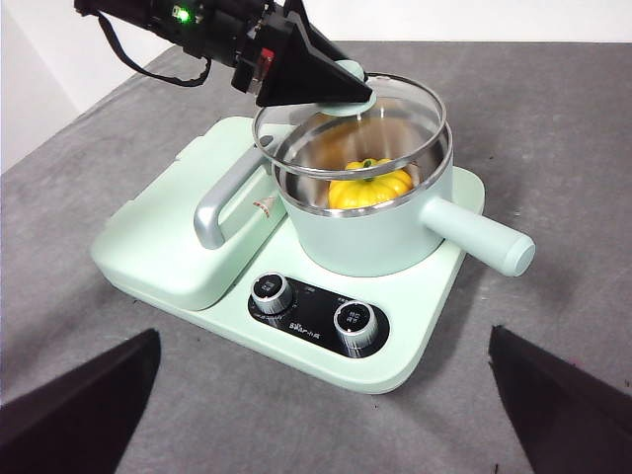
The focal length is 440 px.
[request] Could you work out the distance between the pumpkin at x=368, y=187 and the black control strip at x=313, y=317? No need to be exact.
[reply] 5 inches
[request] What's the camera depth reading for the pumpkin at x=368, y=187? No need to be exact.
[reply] 16 inches
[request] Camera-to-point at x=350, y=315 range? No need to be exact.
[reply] 14 inches
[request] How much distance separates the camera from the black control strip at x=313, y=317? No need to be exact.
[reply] 15 inches
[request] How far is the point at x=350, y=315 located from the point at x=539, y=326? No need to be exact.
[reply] 7 inches
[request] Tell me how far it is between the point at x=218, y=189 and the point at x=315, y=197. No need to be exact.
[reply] 4 inches
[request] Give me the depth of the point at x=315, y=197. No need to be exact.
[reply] 15 inches
